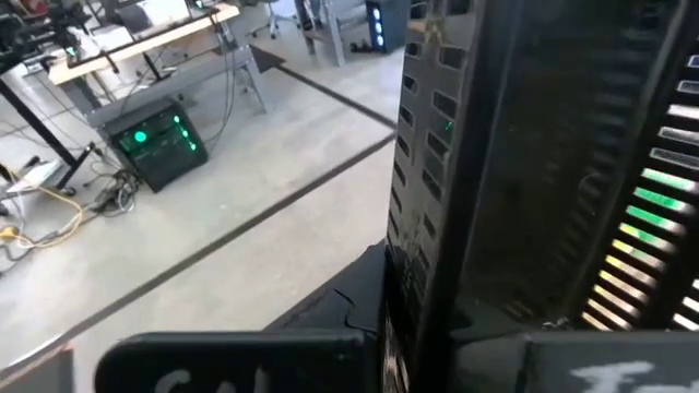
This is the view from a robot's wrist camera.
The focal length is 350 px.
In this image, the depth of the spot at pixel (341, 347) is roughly 4 cm.
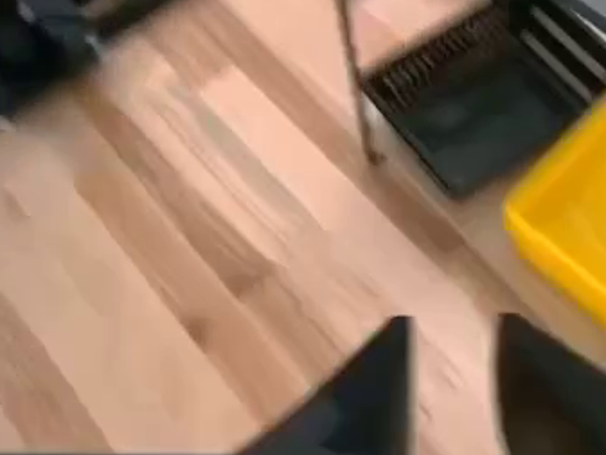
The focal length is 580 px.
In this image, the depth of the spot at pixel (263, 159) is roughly 51 cm.
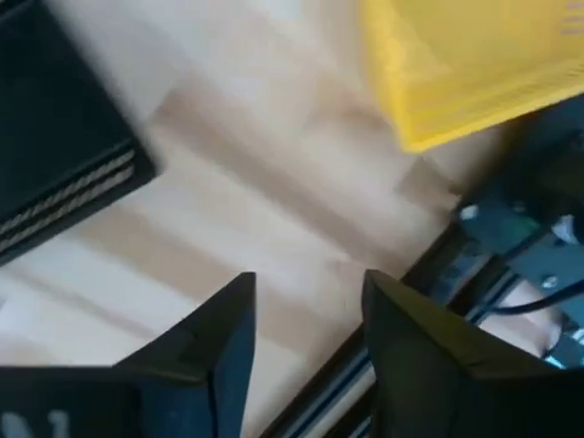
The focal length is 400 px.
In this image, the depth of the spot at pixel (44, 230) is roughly 19 cm.
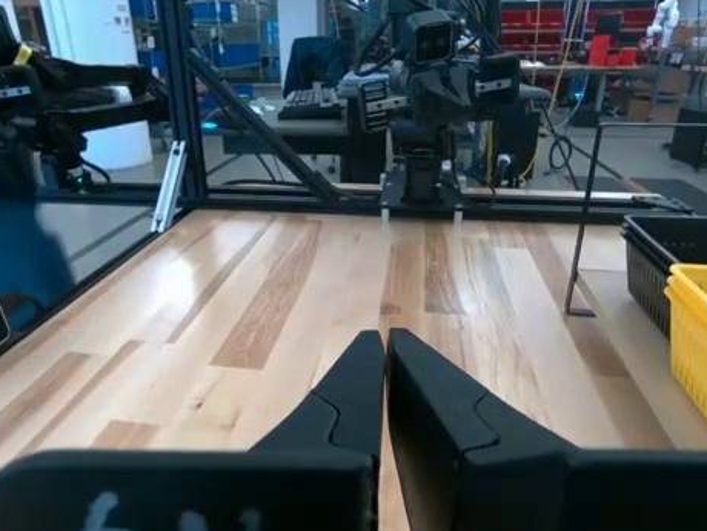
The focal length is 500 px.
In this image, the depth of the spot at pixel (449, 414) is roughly 7 cm.
